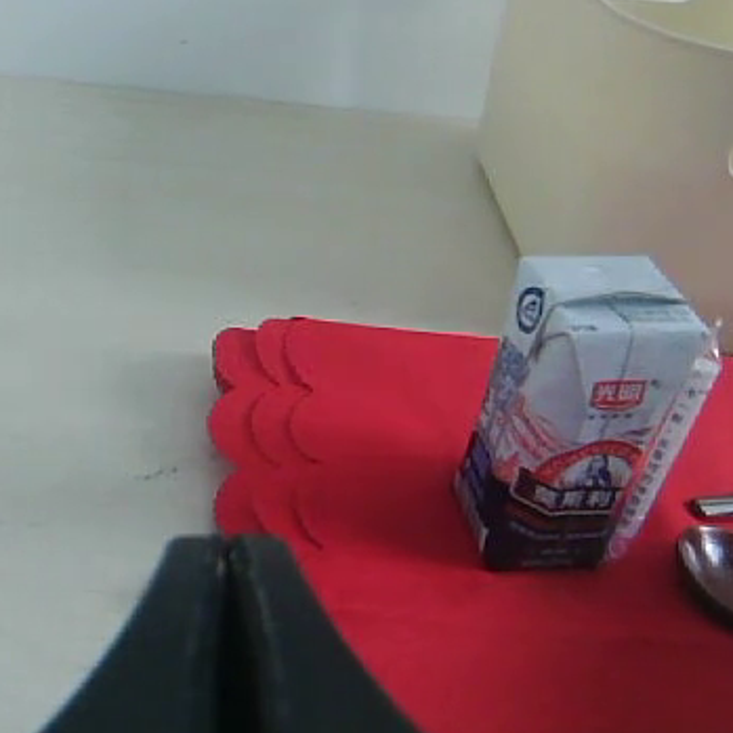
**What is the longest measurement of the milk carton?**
10.6 centimetres

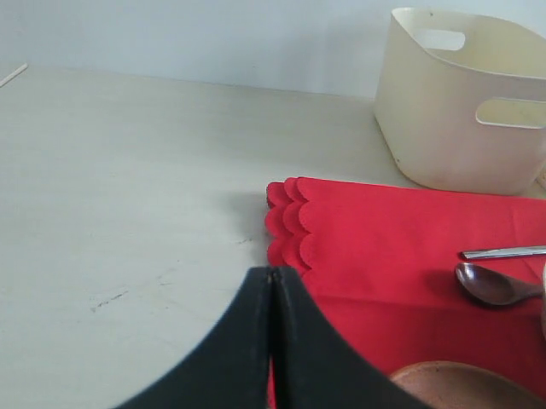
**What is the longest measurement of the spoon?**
6.0 centimetres

